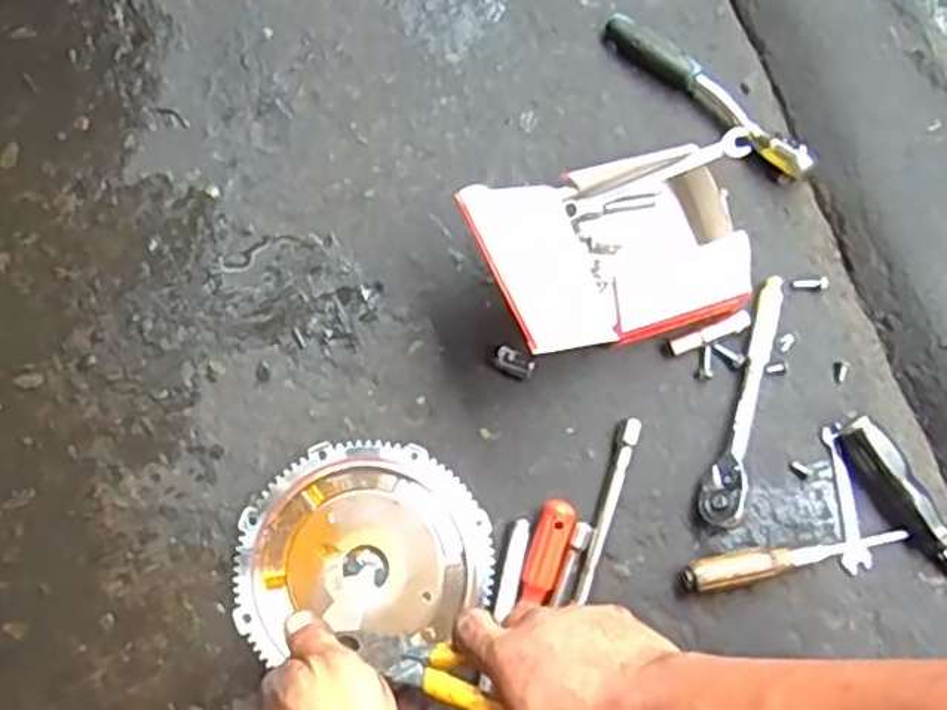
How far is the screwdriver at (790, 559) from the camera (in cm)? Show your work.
Edge pixels: (682, 580), (908, 534)
Real size across the line of sight ≈ 17.1 cm
Apparent size = √((908 - 682)² + (580 - 534)²) = 231 px
Focal length ≈ 860 px
Distance = focal length × real size / apparent size = 860 × 17.1 / 231 = 63.7 cm
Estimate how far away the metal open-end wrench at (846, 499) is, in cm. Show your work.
Edge pixels: (823, 427), (858, 572)
Real size across the line of sight ≈ 11.4 cm
Apparent size = √((858 - 823)² + (572 - 427)²) = 149 px
Distance = focal length × real size / apparent size = 860 × 11.4 / 149 = 65.8 cm
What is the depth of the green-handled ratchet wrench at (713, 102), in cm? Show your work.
Edge pixels: (607, 20), (810, 171)
Real size across the line of sight ≈ 20.6 cm
Apparent size = √((810 - 607)² + (171 - 20)²) = 253 px
Distance = focal length × real size / apparent size = 860 × 20.6 / 253 = 70.0 cm
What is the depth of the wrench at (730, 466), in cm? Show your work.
Edge pixels: (766, 279), (717, 529)
Real size across the line of sight ≈ 19.5 cm
Apparent size = √((766 - 717)² + (529 - 279)²) = 255 px
Distance = focal length × real size / apparent size = 860 × 19.5 / 255 = 65.8 cm
